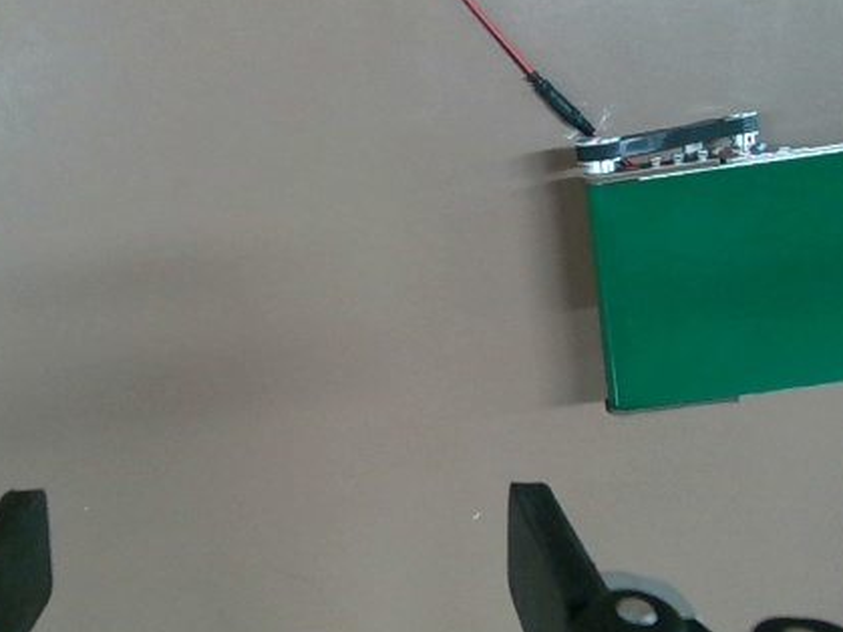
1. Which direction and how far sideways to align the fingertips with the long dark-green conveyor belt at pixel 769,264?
0.281 m right
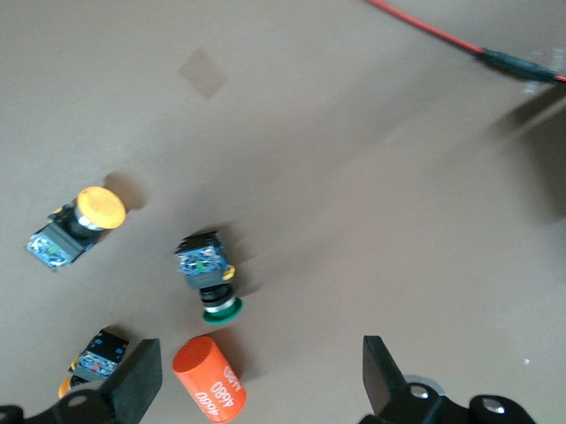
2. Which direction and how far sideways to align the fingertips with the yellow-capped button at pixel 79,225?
0.155 m left
